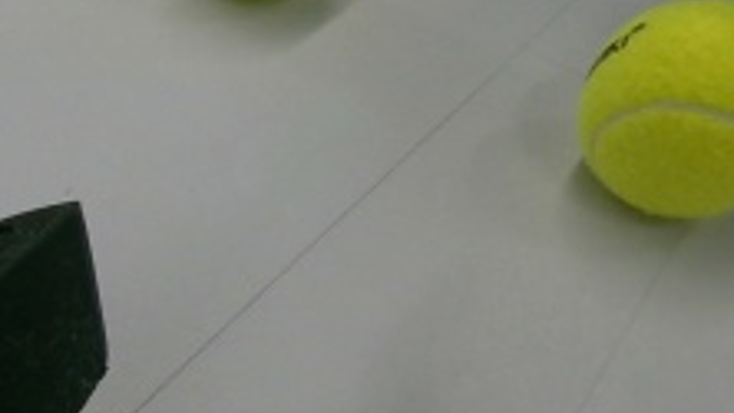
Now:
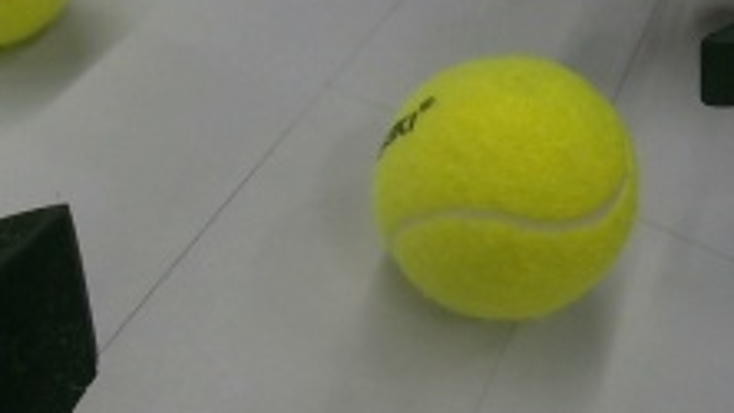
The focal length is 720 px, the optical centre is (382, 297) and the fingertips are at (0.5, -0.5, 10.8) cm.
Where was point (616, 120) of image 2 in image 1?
out of view
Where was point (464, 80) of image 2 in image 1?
[670, 9]
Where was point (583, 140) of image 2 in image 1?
out of view
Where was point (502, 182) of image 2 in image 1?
[702, 80]
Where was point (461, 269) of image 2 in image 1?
[658, 154]
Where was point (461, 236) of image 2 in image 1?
[662, 125]
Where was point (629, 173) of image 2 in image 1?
out of view
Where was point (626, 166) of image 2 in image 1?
out of view
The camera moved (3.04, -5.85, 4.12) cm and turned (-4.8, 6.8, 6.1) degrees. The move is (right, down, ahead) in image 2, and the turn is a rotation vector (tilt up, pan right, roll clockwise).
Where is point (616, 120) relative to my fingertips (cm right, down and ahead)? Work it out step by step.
In image 1: out of view, so can't triangulate
Depth by eye ≈ 17.1 cm
Right of the camera = (x - centre x) × depth / focal length = (616 - 382) × 17.1 / 720 = 5.6 cm
Down from the camera = (y - centre y) × depth / focal length = (120 - 297) × 17.1 / 720 = -4.2 cm
From the fingertips = (right, down, depth) - fingertips = (5.6, -4.2, 17.1) - (0.5, -0.5, 10.8) = (5.1, -3.7, 6.3) cm
Is that point where the fingertips would close? no
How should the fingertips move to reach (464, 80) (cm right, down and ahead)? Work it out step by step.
In image 1: (670, 9)
Lens distortion: small
Without the rotation = (670, 9) rotated by (4.8, -6.8, -6.1) degrees = (549, -76)
Disparity in y = -76 - 80 = -156 px
Pixels from centre = -76 - 297 = -373 px
Depth = (focal length × move down - pixels from centre × move ahead) / disparity = (720 × (-5.85) - (-373) × 4.12) / (-156) = (-4212 - (-1536.76)) / (-156) = -2675.24 / (-156) = 17.1 cm
Right of the camera = (x - centre x) × depth / focal length = (464 - 382) × 17.1 / 720 = 1.9 cm
Down from the camera = (y - centre y) × depth / focal length = (80 - 297) × 17.1 / 720 = -5.2 cm
From the fingertips = (right, down, depth) - fingertips = (1.9, -5.2, 17.1) - (0.5, -0.5, 10.8) = (1.4, -4.7, 6.3) cm
Is that point where the fingertips would close? no
